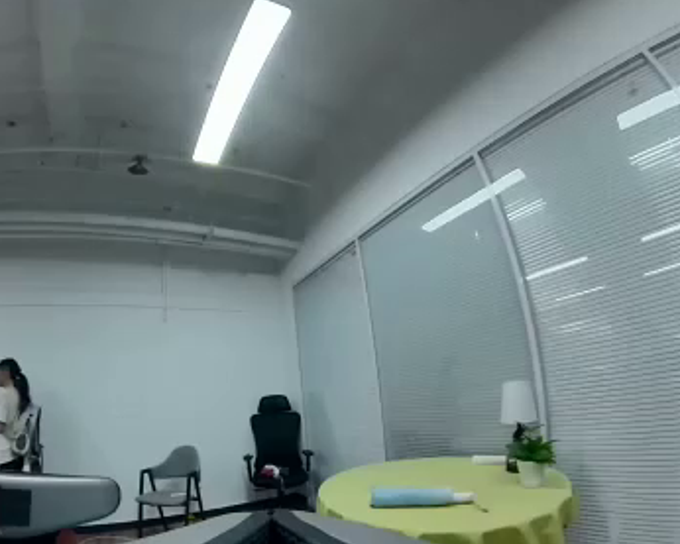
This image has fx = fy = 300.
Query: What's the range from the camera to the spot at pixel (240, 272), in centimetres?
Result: About 324.5 cm.
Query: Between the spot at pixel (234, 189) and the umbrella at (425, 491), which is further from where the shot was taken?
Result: The spot at pixel (234, 189).
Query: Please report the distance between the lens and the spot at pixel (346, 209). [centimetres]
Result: About 270.6 cm.
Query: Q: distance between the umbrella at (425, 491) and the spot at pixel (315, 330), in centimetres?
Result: About 212.8 cm.
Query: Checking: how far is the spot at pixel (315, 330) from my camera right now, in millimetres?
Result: About 2827 mm.
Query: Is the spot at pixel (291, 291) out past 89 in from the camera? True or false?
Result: True.
